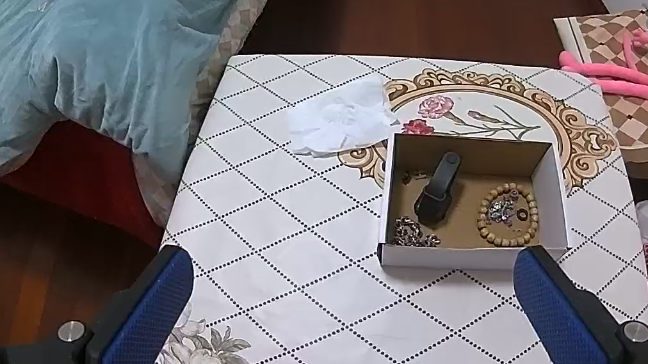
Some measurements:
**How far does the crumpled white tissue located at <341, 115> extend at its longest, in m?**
Probably 0.132 metres.

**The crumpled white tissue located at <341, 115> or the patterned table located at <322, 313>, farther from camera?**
The crumpled white tissue.

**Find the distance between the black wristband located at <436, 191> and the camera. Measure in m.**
Roughly 0.378 metres.

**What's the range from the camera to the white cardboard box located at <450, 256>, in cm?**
Depth: 33.6 centimetres.

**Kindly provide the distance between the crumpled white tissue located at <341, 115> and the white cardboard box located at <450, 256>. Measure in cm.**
About 22.8 centimetres, straight-line.

